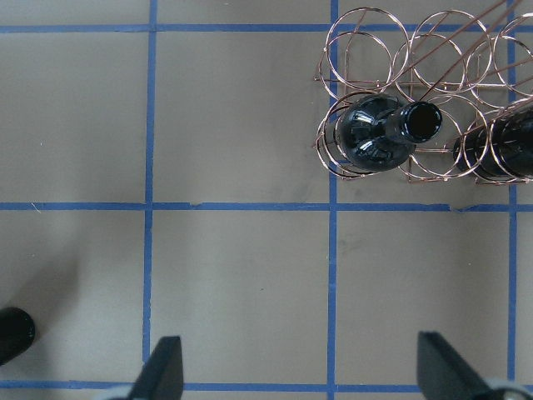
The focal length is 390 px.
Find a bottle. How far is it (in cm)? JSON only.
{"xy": [380, 129], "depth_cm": 32.1}
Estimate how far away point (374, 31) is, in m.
0.518
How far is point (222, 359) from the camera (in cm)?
51.4
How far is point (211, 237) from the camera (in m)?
0.515
